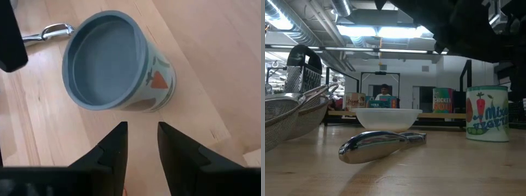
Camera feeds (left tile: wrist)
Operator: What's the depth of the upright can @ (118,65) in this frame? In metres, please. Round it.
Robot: 0.11 metres
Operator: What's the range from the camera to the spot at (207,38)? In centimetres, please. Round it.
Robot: 16 centimetres
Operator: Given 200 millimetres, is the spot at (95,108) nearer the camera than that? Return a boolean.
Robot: True
